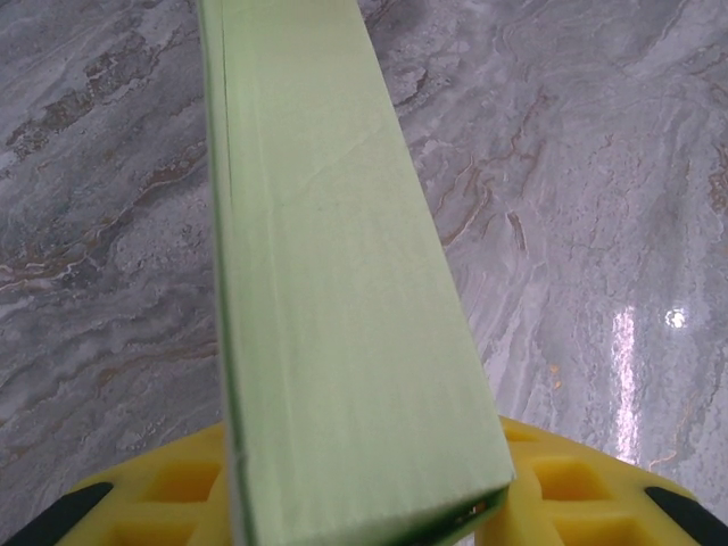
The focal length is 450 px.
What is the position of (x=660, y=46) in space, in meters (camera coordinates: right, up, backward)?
(0.202, 0.158, -0.307)

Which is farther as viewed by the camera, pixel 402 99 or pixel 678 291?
pixel 402 99

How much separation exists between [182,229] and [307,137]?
0.186 m

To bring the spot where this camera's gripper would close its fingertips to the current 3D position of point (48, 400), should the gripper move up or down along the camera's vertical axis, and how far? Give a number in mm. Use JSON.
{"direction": "down", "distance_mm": 26}

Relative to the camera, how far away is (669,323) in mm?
223

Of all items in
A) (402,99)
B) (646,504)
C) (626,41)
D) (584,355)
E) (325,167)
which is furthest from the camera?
(626,41)

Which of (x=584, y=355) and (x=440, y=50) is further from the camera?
(x=440, y=50)

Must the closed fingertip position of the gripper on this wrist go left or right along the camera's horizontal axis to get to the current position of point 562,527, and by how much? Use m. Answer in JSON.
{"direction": "right", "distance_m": 0.024}

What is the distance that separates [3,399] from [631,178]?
0.354 m

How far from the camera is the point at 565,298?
0.755 ft

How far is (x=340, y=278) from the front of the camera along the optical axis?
0.242 feet

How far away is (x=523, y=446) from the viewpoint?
74 millimetres

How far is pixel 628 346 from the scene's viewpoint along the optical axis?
0.219 meters

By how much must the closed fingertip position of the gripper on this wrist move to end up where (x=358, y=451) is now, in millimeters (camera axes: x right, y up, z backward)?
(-3, 11, 32)

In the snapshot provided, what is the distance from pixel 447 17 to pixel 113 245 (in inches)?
10.77

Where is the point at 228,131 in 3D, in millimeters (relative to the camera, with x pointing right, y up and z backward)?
(-28, 28, -88)

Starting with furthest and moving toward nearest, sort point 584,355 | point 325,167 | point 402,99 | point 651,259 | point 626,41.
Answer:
point 626,41
point 402,99
point 651,259
point 584,355
point 325,167

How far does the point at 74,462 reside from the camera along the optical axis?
20.0 centimetres

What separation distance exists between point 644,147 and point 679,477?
186mm

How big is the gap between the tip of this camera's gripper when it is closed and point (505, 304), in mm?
154

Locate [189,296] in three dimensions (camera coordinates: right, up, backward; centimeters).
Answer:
(-9.5, -1.2, -23.4)

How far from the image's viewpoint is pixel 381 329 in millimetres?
71

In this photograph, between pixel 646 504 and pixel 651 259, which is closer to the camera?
pixel 646 504

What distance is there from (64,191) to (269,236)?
254mm

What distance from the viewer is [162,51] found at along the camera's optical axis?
0.313 metres

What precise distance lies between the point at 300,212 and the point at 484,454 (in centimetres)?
4.9

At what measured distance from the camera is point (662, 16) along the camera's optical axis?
31.9 centimetres
